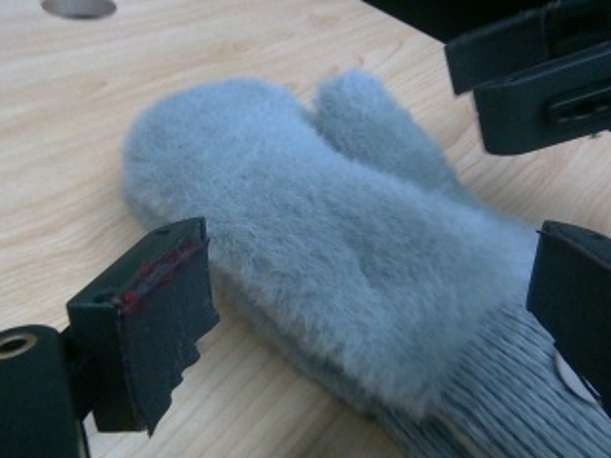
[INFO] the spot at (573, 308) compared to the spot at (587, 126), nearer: the spot at (573, 308)
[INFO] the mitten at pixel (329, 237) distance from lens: 133 millimeters
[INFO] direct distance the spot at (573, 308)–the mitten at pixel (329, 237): 72 millimeters
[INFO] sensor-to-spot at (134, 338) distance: 69 millimeters
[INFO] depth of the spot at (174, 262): 81 millimeters
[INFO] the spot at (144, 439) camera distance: 134 millimeters
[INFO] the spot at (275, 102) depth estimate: 168 millimeters
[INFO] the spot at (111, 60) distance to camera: 277 millimeters
